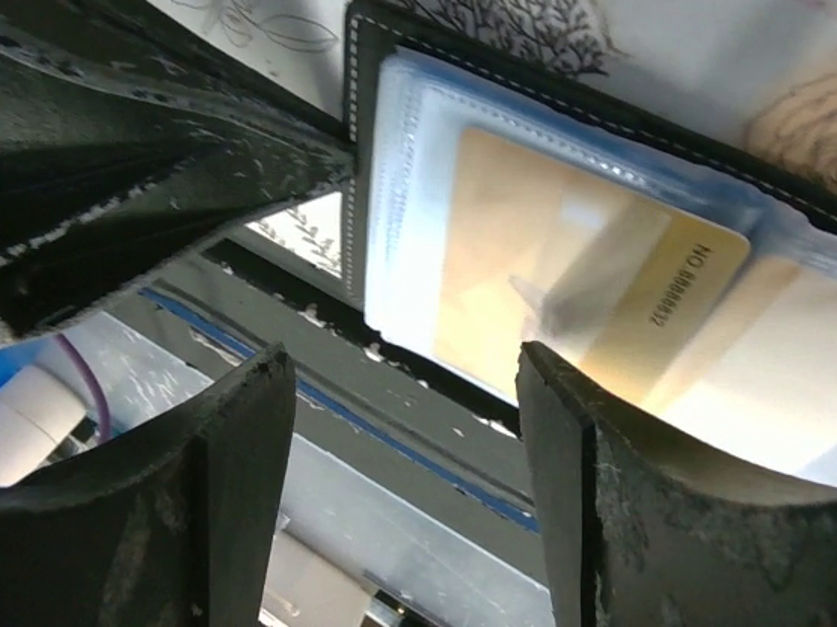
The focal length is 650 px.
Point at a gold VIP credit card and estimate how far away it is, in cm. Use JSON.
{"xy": [591, 272], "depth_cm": 13.2}
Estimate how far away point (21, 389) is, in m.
0.63
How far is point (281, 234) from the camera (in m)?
0.20
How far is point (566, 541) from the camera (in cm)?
10.5
